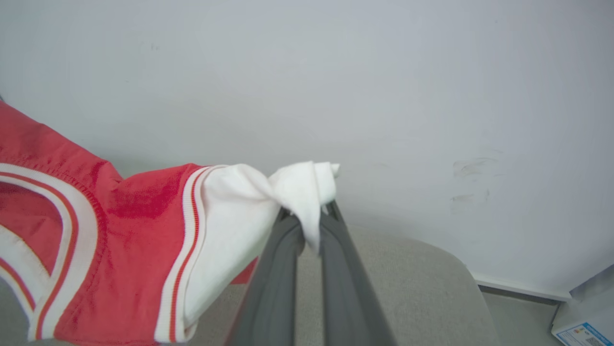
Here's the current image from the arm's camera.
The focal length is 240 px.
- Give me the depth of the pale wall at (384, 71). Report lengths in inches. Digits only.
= 17.6
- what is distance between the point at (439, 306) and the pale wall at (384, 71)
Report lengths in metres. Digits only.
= 0.421
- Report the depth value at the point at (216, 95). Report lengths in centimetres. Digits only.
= 54.1
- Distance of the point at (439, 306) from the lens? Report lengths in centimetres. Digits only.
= 37.2
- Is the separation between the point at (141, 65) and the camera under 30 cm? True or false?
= false
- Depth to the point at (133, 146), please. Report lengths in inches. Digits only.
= 26.9
